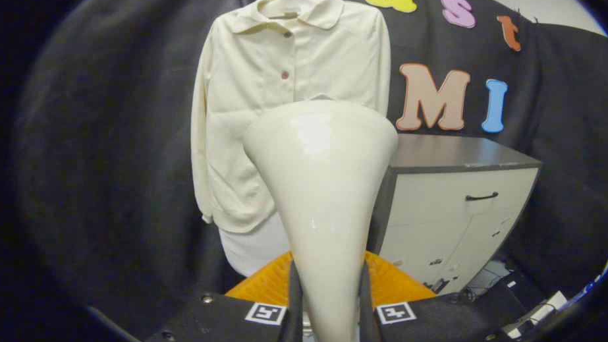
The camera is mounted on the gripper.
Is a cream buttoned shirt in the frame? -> yep
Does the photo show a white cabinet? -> yep
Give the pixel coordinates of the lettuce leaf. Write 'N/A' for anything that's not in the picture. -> N/A
